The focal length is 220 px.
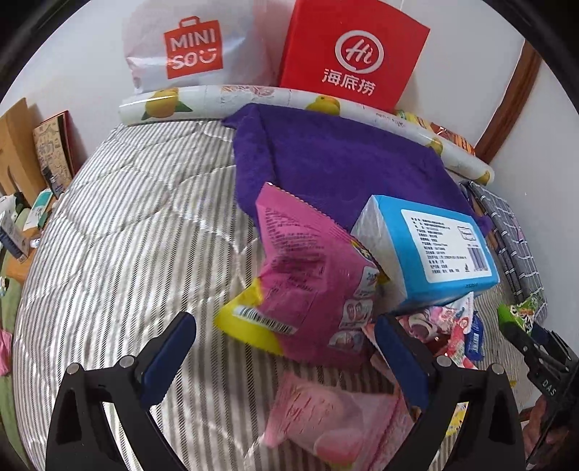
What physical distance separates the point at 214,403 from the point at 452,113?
78.4 centimetres

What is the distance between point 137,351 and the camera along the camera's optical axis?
11.9 cm

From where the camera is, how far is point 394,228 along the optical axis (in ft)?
0.476

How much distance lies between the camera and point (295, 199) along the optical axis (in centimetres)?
14.1

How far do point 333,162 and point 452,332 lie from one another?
23.8cm

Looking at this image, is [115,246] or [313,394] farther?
[115,246]

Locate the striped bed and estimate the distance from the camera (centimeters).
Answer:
(119, 232), 16.4 centimeters

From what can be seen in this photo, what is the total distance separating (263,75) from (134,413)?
42.1 cm

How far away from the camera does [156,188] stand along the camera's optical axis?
0.655ft

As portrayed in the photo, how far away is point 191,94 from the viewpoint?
0.790 ft

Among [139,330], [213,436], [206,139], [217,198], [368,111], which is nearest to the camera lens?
[213,436]

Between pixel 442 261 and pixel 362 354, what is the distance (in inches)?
3.63

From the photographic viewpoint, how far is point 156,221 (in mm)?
178

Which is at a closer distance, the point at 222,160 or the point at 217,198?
the point at 217,198

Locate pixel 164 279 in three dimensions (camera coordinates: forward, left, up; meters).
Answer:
(0.152, 0.094, -0.021)

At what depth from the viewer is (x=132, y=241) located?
0.163 metres

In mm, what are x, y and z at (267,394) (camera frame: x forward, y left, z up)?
(124, 12, -93)

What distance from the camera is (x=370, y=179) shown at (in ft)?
0.883

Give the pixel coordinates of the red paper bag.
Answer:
[352,54]
